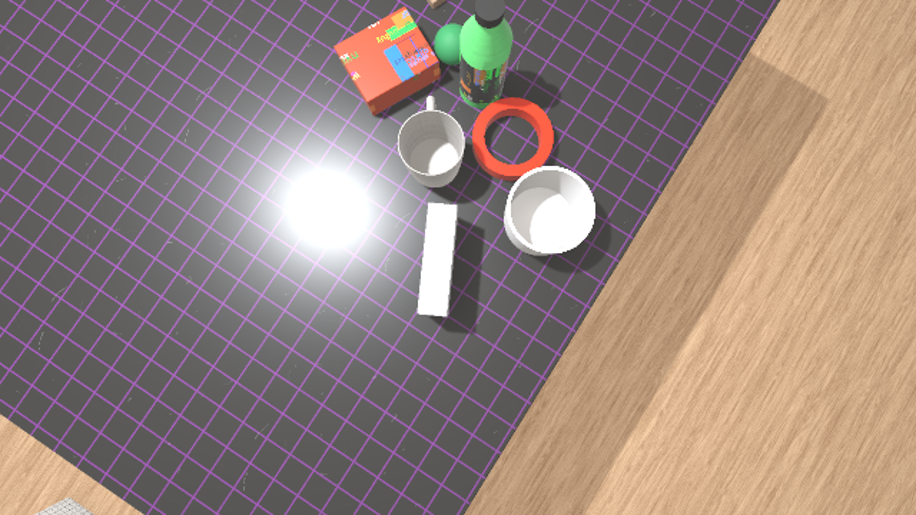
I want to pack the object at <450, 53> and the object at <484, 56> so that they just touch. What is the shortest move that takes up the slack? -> 0.7 cm
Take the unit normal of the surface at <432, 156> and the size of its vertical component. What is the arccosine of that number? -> 0°
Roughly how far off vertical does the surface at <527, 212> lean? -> 90°
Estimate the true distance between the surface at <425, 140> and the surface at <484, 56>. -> 15.1 cm
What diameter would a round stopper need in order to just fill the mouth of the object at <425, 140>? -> 7.6 cm
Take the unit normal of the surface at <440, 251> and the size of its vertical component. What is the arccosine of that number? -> 0°
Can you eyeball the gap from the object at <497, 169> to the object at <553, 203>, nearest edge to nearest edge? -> 1.0 cm
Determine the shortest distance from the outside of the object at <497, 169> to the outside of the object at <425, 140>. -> 1.9 cm
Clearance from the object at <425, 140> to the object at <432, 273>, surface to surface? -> 3.1 cm
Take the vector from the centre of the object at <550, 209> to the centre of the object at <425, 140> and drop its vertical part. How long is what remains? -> 16.0 cm
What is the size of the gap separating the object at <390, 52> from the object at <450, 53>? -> 0.7 cm
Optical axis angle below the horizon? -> 85°
